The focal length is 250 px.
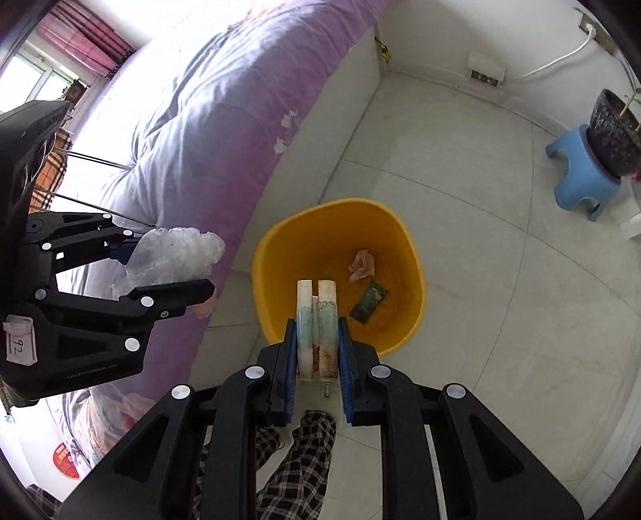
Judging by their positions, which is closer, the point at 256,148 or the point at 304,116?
the point at 256,148

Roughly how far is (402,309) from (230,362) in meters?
0.493

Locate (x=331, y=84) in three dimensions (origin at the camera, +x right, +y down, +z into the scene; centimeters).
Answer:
(3.0, -45.4, 50.6)

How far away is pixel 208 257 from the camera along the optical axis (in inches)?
5.48

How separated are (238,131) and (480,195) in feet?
2.231

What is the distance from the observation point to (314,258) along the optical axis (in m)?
0.489

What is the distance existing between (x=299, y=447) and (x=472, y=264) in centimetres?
63.1

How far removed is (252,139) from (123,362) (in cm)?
34.1

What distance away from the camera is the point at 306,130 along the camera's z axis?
1.688 ft

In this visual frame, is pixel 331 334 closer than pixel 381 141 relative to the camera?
Yes

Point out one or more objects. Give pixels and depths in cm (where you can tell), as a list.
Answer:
- small dark green wrapper [369, 301]: 49.7 cm
- dark plant pot [616, 133]
- crumpled clear plastic bag [176, 251]
- blue stool [581, 179]
- purple cover [208, 119]: 28.0 cm
- crumpled pinkish scrap [362, 265]: 49.0 cm

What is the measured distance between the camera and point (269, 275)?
35.3 centimetres

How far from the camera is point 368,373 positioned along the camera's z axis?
75 mm

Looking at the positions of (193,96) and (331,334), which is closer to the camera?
(331,334)

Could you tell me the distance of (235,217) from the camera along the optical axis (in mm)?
353

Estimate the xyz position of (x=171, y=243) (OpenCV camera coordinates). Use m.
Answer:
(-0.085, -0.011, 0.123)

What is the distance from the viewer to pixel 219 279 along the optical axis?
367mm

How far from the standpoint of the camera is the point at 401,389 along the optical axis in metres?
0.066
